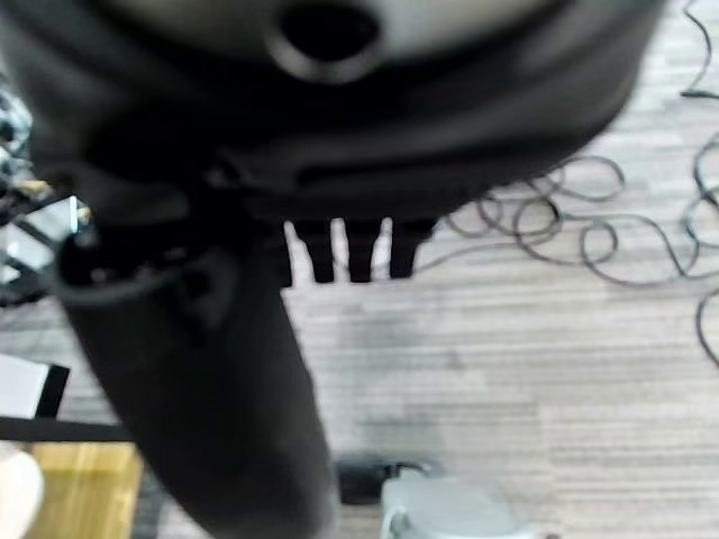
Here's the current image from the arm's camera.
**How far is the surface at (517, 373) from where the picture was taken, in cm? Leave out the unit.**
59.6

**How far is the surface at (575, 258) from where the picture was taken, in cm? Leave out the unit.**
66.8

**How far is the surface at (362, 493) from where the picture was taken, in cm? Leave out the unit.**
55.5

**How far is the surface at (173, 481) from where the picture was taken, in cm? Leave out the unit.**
6.1

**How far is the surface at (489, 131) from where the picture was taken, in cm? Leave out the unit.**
4.7

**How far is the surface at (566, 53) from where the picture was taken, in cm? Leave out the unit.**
4.2

